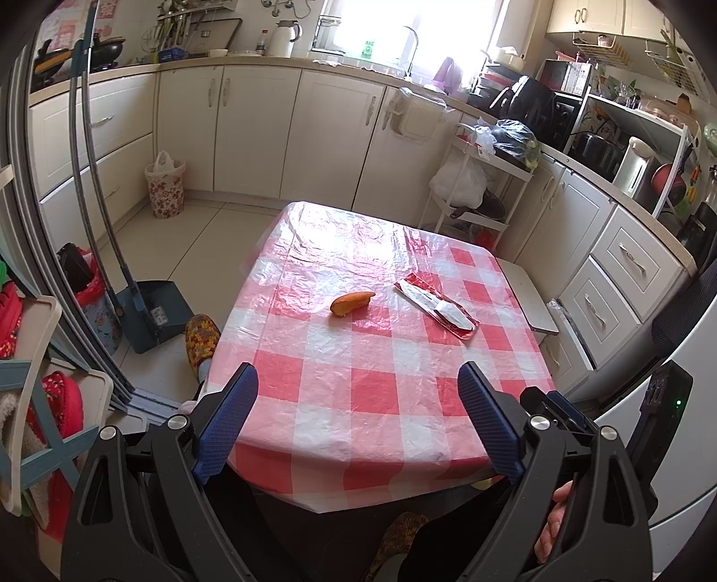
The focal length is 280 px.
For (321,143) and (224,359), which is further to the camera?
(321,143)

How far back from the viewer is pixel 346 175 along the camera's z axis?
3.977 feet

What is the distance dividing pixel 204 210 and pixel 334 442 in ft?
4.423

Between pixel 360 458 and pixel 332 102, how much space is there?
1.222 metres

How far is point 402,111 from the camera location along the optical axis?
3.008 feet

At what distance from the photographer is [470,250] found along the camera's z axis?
60.7cm

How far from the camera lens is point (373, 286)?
1.409 feet

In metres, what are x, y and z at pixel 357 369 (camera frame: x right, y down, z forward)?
(0.001, 0.091, 0.310)

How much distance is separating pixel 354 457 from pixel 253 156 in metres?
1.286

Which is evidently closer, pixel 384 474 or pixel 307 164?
pixel 384 474

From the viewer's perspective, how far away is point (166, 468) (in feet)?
0.159

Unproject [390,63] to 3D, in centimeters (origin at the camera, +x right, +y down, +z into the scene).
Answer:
(20.8, -137.3, 124.1)

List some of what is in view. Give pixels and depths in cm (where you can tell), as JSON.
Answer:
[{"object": "white bag", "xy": [165, 188], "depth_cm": 99.1}, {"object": "red-and-white checked table", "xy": [372, 393], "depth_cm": 28.9}, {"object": "long handle", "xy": [105, 201]}]

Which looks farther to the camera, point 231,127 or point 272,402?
point 231,127

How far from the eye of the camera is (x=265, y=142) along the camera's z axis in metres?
1.082

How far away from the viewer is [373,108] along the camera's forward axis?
39.12 inches

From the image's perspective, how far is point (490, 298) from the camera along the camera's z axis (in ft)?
1.605

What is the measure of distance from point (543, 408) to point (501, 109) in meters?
1.428
